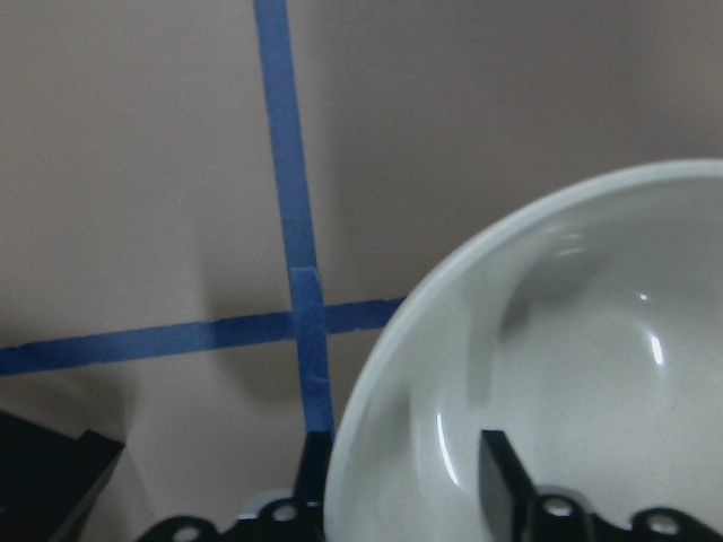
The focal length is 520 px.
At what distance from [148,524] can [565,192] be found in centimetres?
18.1

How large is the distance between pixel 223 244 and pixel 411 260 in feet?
0.203

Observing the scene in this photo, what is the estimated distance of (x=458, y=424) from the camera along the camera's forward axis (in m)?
0.176

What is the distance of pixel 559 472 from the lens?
7.30 inches

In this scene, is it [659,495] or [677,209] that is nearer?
[677,209]

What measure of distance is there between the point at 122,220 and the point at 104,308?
0.029 meters

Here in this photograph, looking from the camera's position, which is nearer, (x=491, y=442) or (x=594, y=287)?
(x=491, y=442)

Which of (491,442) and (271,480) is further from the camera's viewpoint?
(271,480)

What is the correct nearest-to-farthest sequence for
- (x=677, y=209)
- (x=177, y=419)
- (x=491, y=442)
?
(x=491, y=442) → (x=677, y=209) → (x=177, y=419)

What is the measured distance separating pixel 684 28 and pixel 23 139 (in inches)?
8.32

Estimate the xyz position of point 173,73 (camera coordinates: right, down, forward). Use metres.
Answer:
(-0.058, -0.061, 0.160)

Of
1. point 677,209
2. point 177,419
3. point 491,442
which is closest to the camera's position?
point 491,442

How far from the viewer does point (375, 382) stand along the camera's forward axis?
151 millimetres

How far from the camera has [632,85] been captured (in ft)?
0.558

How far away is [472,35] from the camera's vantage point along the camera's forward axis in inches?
6.46

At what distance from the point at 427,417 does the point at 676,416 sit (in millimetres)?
91

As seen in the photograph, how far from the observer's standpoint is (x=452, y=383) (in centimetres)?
17.4

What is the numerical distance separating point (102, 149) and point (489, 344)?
0.138 meters

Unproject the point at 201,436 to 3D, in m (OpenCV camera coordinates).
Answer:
(-0.056, 0.056, 0.180)

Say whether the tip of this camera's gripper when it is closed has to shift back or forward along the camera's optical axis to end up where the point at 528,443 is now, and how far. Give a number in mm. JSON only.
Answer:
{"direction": "forward", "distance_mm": 22}

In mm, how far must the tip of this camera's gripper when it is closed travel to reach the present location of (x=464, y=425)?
28

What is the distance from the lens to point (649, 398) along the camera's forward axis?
18.4 centimetres

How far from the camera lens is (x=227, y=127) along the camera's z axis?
0.164m

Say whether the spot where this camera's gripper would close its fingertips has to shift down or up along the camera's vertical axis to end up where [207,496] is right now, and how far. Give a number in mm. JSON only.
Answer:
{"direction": "down", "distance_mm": 21}

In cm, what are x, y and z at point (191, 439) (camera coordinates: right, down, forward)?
(-5.9, 5.7, 17.9)

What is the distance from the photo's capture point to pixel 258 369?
177 millimetres

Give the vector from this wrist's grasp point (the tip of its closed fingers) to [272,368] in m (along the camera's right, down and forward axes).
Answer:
(-0.043, -0.025, 0.017)
